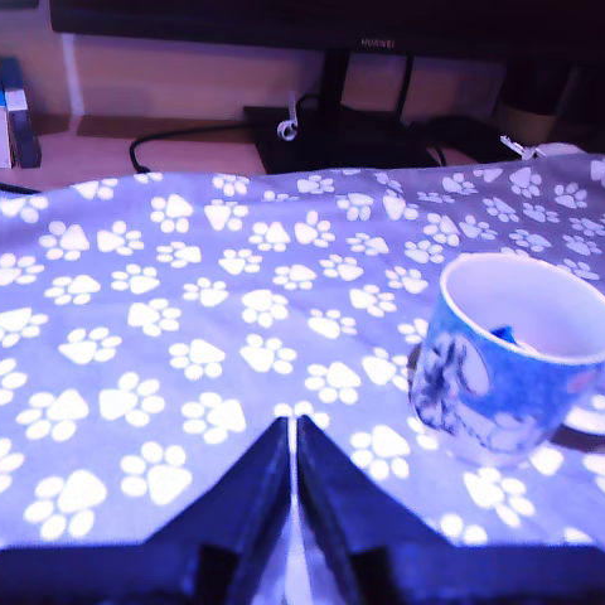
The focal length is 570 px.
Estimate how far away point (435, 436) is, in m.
0.30
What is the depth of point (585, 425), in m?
0.29
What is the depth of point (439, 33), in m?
0.51
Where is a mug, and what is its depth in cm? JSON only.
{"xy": [493, 396], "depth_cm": 25.9}
